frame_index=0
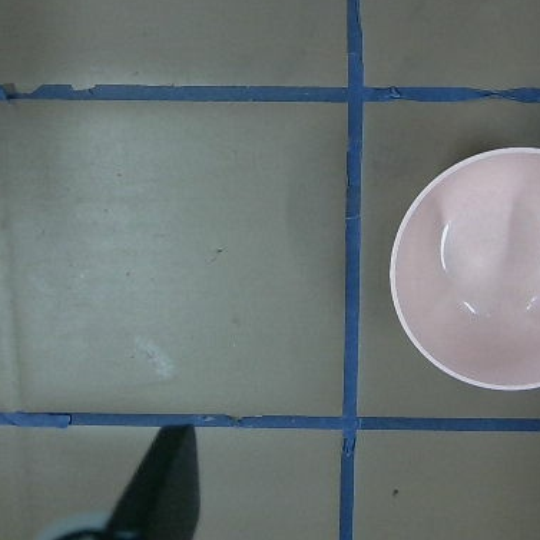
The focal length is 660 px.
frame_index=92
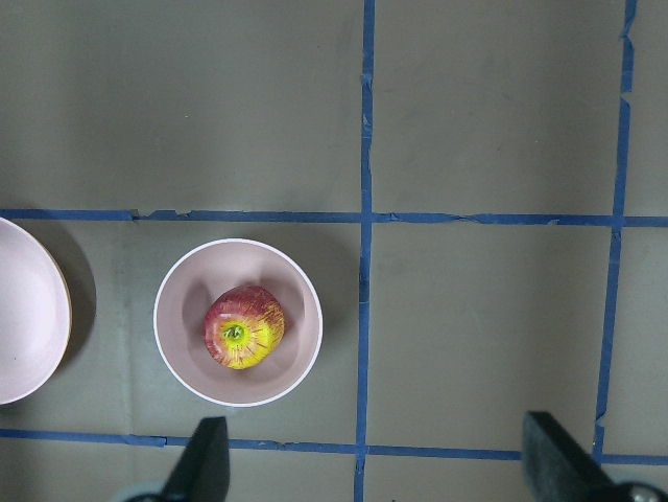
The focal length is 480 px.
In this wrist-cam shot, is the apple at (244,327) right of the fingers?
no

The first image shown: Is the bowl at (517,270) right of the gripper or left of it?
right

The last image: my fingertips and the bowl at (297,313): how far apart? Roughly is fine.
33 cm

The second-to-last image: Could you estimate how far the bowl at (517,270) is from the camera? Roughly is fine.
46 cm

